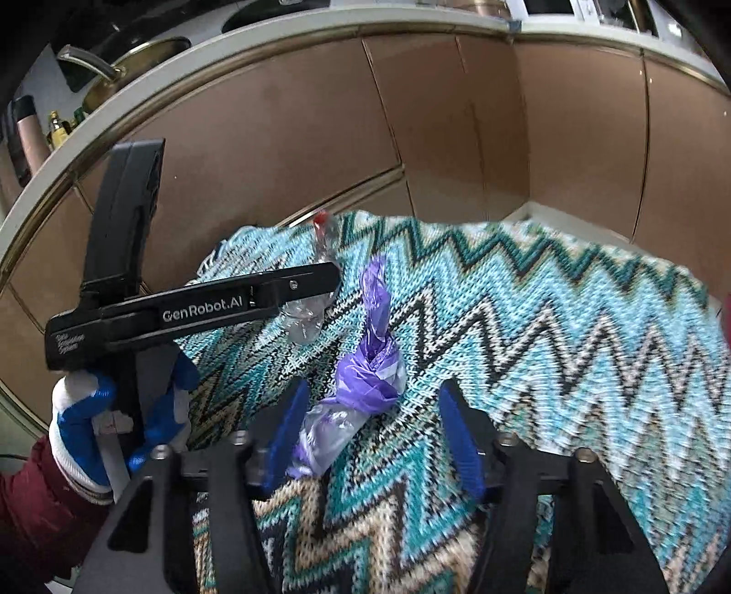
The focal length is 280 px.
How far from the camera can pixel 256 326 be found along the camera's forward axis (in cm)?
21.2

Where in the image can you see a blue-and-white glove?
[87,430]

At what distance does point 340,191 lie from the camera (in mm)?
514

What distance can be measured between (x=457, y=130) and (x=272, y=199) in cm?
49.2

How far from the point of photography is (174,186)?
33.3 cm

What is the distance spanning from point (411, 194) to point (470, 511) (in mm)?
634

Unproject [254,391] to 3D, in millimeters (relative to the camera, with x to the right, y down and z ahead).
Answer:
(-77, 52, 167)

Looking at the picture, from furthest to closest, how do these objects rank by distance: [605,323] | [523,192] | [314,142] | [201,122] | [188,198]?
[523,192], [314,142], [188,198], [201,122], [605,323]

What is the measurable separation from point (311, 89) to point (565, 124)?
795mm

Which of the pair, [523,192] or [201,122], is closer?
[201,122]

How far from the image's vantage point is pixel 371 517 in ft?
0.33

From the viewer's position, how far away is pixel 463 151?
63.5 cm

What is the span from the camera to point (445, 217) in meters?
0.71

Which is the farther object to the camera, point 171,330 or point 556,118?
point 556,118

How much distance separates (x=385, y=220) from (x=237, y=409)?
0.21 meters

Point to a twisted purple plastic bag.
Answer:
[373,366]

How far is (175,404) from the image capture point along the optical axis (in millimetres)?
119

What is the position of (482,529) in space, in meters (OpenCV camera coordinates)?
(0.045, 0.090, 0.084)

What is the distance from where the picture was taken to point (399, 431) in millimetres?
127
